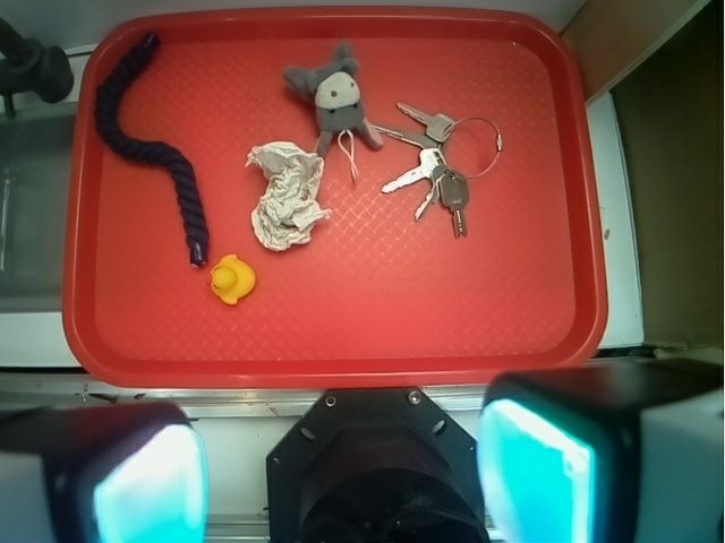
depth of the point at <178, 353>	11.4 inches
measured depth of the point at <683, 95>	10.0 inches
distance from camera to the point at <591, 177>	11.8 inches
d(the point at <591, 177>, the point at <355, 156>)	7.8 inches
